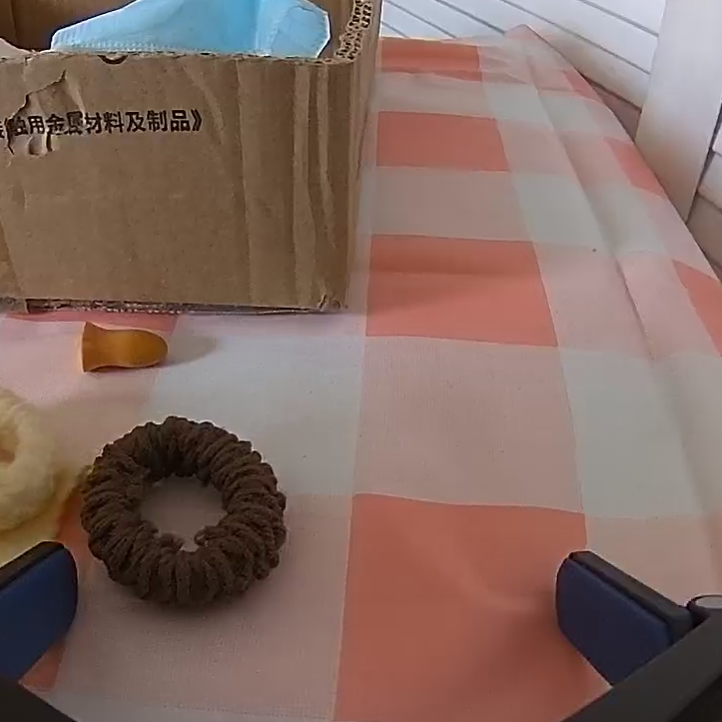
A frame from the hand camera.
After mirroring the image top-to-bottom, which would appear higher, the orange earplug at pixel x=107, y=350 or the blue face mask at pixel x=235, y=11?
the orange earplug
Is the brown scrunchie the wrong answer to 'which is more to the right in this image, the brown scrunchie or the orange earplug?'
no
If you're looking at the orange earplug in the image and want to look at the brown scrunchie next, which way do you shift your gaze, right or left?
right
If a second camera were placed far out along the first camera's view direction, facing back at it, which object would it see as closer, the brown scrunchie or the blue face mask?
the blue face mask
